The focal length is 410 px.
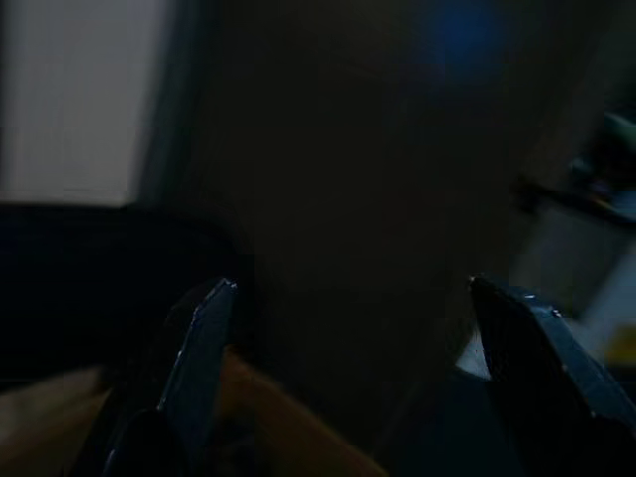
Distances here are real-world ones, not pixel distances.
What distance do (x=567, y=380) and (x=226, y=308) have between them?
73 millimetres

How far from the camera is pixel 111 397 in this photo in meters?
0.072

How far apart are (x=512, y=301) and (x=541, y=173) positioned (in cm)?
51.6

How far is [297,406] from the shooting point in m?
0.485

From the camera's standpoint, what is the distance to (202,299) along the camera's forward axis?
90mm

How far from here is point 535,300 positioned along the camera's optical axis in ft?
0.287

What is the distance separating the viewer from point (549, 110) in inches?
20.03

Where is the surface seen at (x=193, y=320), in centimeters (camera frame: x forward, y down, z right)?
(8.2, 1.7, -2.6)

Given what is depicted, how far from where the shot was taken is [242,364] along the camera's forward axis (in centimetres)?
51.5

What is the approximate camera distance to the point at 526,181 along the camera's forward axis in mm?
537

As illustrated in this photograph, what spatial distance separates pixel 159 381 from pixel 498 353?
0.070 meters

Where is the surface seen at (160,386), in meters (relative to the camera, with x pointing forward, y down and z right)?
(0.068, 0.025, -0.027)

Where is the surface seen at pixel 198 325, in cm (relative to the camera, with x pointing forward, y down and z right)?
(8.2, 1.8, -2.5)

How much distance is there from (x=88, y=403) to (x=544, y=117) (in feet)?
1.938

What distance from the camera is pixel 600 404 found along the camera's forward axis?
65 mm

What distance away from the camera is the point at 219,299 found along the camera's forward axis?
0.096m
